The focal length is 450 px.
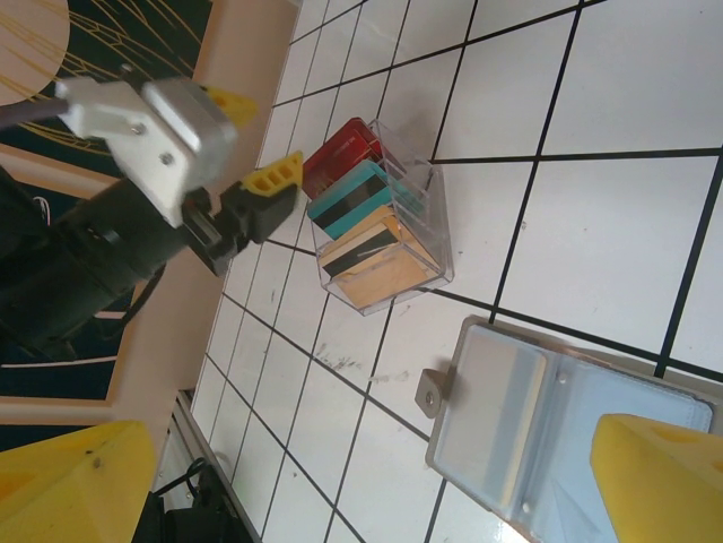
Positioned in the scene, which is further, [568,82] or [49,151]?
[49,151]

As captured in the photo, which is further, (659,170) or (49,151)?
(49,151)

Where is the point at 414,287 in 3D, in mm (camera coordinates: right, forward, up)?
(40, 339, -9)

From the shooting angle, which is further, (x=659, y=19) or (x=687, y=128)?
(x=659, y=19)

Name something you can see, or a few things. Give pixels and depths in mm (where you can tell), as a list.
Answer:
- clear box (420, 170)
- card holder (565, 436): 226 mm

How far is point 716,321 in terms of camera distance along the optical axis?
192 mm

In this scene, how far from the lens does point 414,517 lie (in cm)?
30.4

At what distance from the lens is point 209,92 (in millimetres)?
294

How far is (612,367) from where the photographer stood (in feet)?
0.719

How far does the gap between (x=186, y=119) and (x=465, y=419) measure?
0.754 ft

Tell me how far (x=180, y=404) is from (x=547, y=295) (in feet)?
2.197

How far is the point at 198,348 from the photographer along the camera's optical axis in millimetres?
767

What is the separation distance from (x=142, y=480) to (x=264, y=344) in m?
0.458

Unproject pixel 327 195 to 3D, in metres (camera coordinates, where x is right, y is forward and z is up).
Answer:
(-0.027, 0.355, 0.064)

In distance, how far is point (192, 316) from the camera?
0.749 metres

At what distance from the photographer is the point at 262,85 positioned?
2.450 feet

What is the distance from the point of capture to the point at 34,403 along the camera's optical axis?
0.653 m

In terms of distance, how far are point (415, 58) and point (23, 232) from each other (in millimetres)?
342
